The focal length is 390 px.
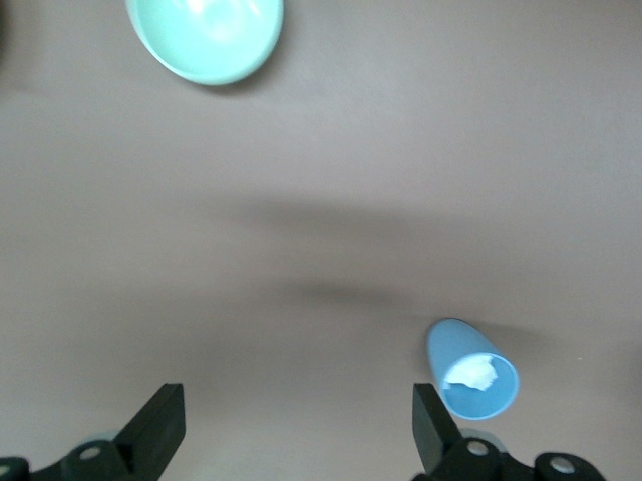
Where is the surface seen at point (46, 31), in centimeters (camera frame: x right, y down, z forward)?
(-28.6, -22.0, 39.8)

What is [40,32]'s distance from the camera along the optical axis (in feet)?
1.306

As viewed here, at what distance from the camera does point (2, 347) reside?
49.4 cm

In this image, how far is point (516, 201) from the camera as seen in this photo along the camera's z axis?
44.6 centimetres

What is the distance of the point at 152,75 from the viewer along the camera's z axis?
40.9cm

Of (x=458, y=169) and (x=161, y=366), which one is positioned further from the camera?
(x=161, y=366)

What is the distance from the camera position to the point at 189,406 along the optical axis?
0.518 meters

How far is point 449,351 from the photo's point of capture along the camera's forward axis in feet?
1.349

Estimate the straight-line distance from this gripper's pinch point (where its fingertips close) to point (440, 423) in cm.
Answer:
6.5

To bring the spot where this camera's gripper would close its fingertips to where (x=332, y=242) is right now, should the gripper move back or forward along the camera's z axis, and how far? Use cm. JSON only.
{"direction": "forward", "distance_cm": 29.4}

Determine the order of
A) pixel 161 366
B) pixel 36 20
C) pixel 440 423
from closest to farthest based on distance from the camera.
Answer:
pixel 440 423 < pixel 36 20 < pixel 161 366

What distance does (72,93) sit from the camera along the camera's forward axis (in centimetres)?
41.3

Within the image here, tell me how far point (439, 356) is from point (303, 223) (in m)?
0.212

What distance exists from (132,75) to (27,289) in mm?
291

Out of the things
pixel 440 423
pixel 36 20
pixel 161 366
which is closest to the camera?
pixel 440 423

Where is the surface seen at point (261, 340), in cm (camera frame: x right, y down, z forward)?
(-7.9, 12.1, 49.2)

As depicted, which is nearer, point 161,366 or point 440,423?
point 440,423

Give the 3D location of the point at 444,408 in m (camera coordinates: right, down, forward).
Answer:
(0.040, 0.054, 0.128)

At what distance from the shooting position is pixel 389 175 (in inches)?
17.24

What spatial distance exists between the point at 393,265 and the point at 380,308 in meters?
0.058

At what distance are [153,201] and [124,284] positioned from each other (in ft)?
0.365

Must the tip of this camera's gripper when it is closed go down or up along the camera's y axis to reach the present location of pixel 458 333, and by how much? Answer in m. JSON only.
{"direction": "down", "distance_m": 0.037}

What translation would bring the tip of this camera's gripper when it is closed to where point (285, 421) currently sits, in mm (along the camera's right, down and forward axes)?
(-42, 178, 361)

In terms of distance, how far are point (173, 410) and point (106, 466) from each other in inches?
1.71

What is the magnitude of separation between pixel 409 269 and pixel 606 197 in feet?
0.787

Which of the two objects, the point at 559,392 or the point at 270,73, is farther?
the point at 559,392

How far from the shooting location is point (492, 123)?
1.389 ft
